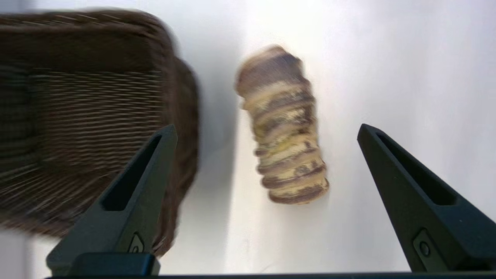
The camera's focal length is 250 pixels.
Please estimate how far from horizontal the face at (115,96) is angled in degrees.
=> 1
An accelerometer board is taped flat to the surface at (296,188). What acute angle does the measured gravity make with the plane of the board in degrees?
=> 72
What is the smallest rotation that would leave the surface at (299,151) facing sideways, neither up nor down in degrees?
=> 62
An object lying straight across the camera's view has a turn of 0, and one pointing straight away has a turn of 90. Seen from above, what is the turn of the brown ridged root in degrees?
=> 75
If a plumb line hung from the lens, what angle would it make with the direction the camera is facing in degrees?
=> 17
